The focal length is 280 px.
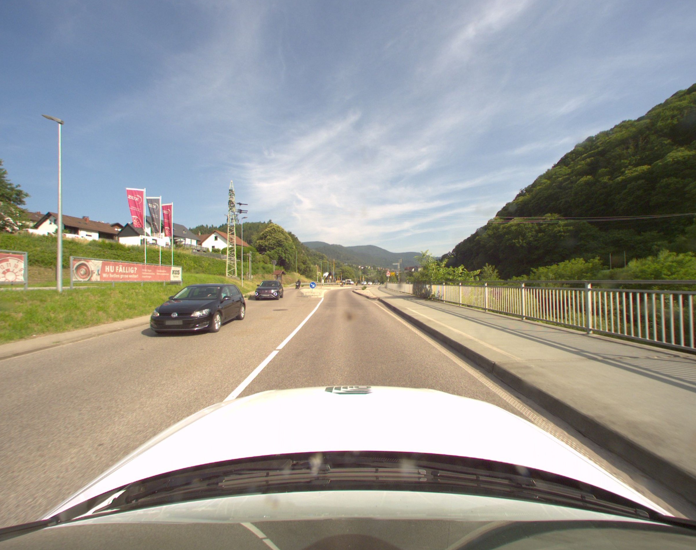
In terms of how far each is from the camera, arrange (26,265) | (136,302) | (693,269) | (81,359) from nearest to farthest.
(81,359)
(26,265)
(136,302)
(693,269)

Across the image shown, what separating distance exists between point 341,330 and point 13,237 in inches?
1813

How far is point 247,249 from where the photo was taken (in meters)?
78.5

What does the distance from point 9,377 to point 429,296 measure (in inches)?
707

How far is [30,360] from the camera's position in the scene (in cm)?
547

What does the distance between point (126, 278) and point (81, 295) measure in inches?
134

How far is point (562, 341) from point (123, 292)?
15681mm

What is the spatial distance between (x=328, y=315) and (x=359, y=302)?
23.9 feet

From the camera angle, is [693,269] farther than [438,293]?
Yes

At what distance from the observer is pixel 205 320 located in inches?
333

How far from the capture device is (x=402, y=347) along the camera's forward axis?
243 inches

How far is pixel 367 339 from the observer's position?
7256 millimetres

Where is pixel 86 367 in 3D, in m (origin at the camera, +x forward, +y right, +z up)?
(5.05, -4.74, -1.65)

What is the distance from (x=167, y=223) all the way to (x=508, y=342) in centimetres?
3112

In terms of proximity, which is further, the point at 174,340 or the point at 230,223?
the point at 230,223

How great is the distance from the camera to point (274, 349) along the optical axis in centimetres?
636

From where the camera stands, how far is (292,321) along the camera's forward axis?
10265 mm

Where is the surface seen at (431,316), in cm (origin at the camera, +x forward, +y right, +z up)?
(1014, 300, -147)

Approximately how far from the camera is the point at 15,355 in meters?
5.76

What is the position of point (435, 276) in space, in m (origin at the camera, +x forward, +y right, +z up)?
(20.06, 6.18, -0.13)

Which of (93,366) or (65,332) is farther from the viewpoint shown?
(65,332)

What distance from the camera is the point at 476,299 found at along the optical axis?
1202cm

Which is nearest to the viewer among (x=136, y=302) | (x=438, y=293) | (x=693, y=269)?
(x=136, y=302)
